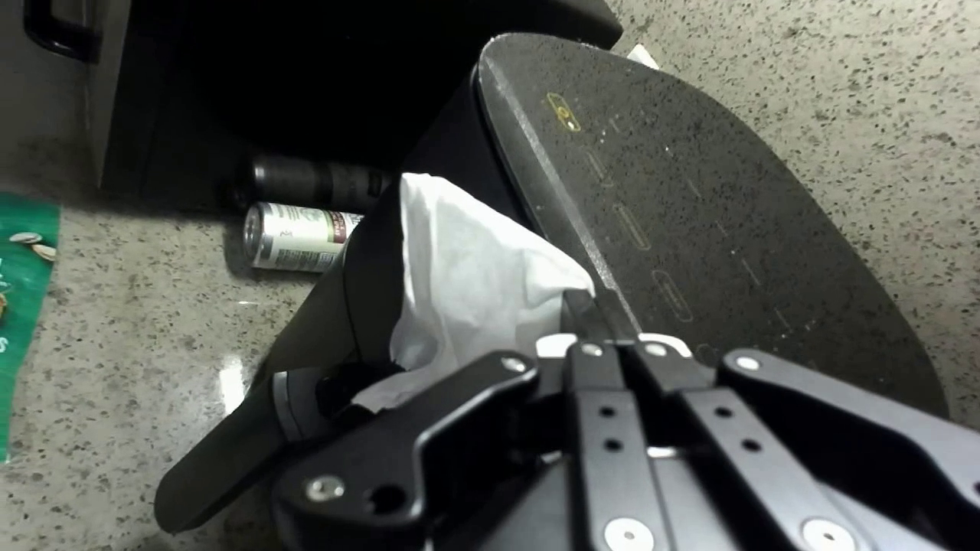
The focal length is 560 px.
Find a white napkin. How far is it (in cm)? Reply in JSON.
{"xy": [488, 274], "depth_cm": 16.9}
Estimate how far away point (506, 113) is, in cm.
22.9
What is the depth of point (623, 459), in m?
0.08
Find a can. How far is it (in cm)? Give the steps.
Location: (294, 236)
Edges: (296, 270), (304, 207)
Span in pixels = √((304 - 296)² + (270 - 207)²) = 64 px
Actual span ≈ 5.2 cm
Depth = focal length × actual span / span in pixels = 560 × 5.2 / 64 = 45.5 cm
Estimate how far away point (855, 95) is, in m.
0.38
